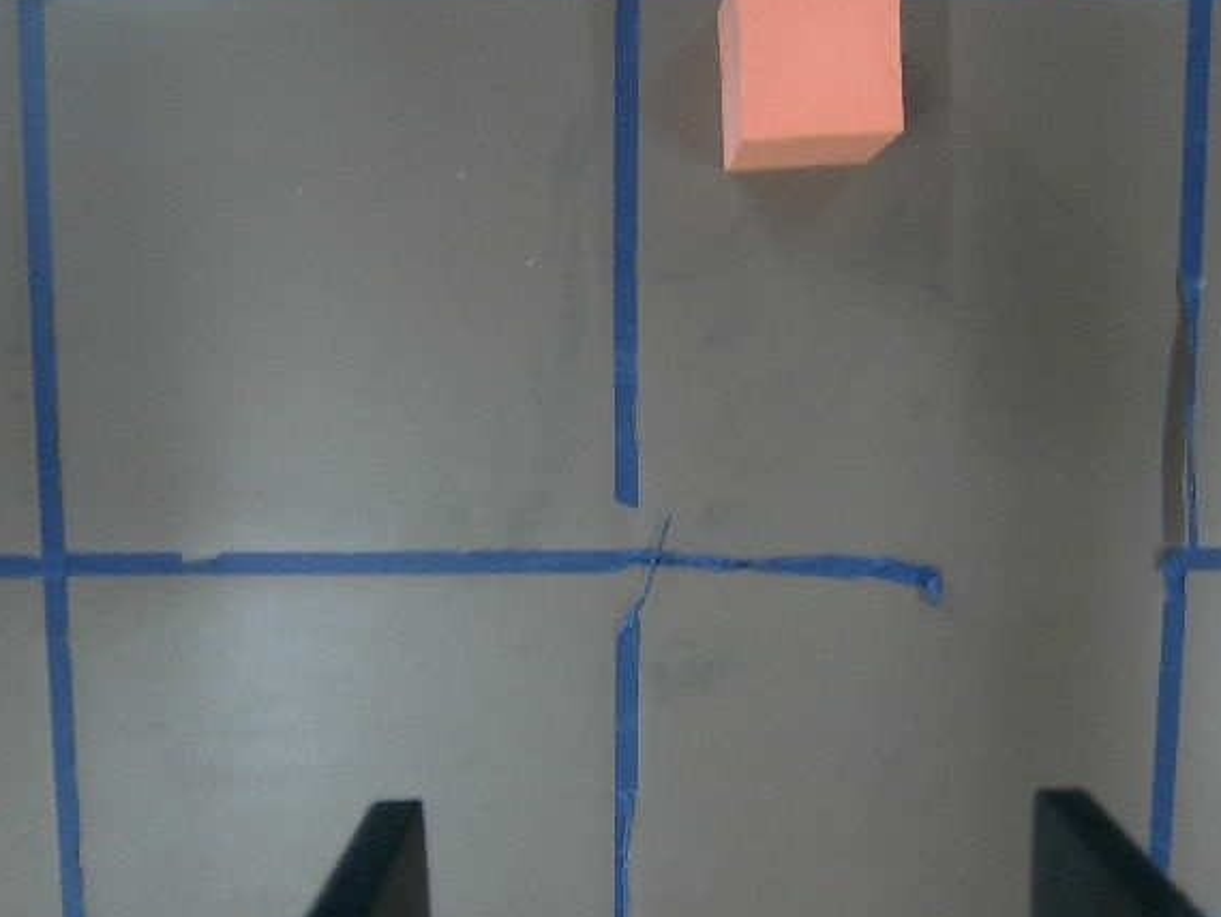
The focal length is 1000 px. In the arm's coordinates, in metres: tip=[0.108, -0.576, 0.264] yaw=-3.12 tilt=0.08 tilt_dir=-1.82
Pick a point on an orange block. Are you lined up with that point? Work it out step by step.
Orange block: pixel (808, 22)
Going straight down, the gripper lands at: (670, 576)
Offset right in the picture: about 0.050 m
Offset up in the picture: about 0.204 m
Picture right, in the arm's axes = (cos(yaw), sin(yaw)) = (cos(-3.12), sin(-3.12)) = (-1.000, -0.022)
Picture up, in the arm's axes = (-sin(yaw), cos(yaw)) = (0.022, -1.000)
Move = offset right * picture right + offset up * picture up = 0.050 * (-1.000, -0.022) + 0.204 * (0.022, -1.000) = (-0.046, -0.205) m
New position = tip + move = (0.108, -0.576) + (-0.046, -0.205) = (0.062, -0.781) m
Distance to move = sqrt((-0.046)^2 + (-0.205)^2) = 0.210 m
Lined up (within 0.02 m)? 0.210 >= 0.02, so no
